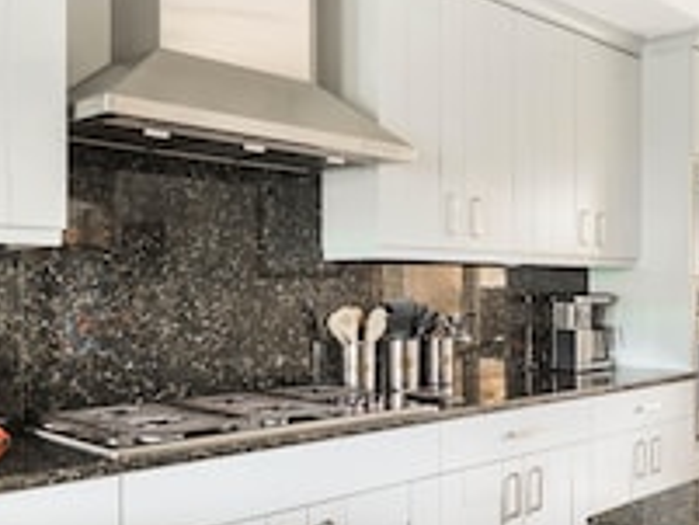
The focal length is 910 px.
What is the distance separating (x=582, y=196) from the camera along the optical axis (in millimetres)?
3582

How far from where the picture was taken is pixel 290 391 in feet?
9.78

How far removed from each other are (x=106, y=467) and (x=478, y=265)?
1859 millimetres

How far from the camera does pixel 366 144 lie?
270 centimetres

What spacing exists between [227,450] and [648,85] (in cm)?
257

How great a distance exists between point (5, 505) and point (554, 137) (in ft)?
7.69

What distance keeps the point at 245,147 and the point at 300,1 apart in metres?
0.47

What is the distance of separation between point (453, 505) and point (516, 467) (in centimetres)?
30

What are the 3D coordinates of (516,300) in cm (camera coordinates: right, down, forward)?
(71, 16, 371)

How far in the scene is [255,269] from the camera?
9.81ft

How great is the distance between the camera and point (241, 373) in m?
2.94

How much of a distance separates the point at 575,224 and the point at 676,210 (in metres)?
0.49

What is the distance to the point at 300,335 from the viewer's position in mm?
3080

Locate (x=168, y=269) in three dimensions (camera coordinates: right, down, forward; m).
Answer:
(-0.47, 0.03, 2.82)

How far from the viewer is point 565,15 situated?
11.5 feet

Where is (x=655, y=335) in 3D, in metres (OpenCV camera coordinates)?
(1.32, 0.31, 3.69)

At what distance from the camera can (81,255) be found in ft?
8.77

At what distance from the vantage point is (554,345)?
3.74 m
